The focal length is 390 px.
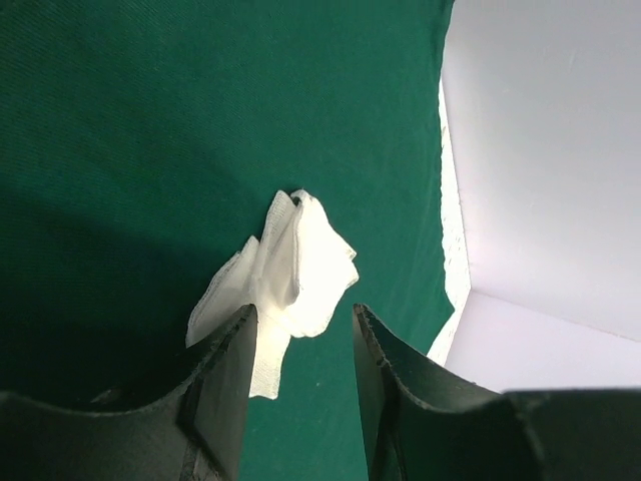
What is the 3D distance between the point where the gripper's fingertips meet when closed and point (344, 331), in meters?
0.12

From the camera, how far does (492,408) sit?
0.04 meters

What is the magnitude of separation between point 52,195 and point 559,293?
0.83 metres

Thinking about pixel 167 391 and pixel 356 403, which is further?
pixel 356 403

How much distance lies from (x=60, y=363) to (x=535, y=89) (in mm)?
319

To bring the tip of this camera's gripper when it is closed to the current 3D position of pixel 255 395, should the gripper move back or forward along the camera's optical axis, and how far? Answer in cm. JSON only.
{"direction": "forward", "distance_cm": 2.2}

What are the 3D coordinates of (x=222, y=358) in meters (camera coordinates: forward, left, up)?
(0.093, 0.025, -0.027)

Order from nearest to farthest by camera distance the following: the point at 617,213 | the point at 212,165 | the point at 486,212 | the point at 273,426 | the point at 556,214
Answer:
the point at 212,165 < the point at 273,426 < the point at 617,213 < the point at 556,214 < the point at 486,212

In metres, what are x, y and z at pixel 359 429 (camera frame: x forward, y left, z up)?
(0.365, -0.030, -0.174)

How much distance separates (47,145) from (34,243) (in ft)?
0.07

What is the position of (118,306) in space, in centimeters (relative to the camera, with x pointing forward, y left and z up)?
(10.4, 5.6, -1.7)

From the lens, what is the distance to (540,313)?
0.95m

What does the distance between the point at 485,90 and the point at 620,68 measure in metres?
0.09

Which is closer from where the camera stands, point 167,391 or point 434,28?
point 167,391

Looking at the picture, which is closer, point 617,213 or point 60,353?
point 60,353

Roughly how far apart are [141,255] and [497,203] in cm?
46.3

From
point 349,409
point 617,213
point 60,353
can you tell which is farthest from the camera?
point 617,213

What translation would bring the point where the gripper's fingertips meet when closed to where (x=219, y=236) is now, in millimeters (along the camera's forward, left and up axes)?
(-18, 28, 27)

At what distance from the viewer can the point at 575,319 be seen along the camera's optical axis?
34.43 inches

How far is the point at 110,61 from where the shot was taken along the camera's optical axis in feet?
0.28

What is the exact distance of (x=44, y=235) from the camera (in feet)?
0.27

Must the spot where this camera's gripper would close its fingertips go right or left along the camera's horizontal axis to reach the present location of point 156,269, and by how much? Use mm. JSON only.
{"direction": "left", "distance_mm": 41}

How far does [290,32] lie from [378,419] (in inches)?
4.77

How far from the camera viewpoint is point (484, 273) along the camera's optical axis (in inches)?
31.89

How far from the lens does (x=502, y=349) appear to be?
37.76 inches

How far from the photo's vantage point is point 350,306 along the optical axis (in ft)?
0.82

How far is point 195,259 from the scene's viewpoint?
4.85 inches
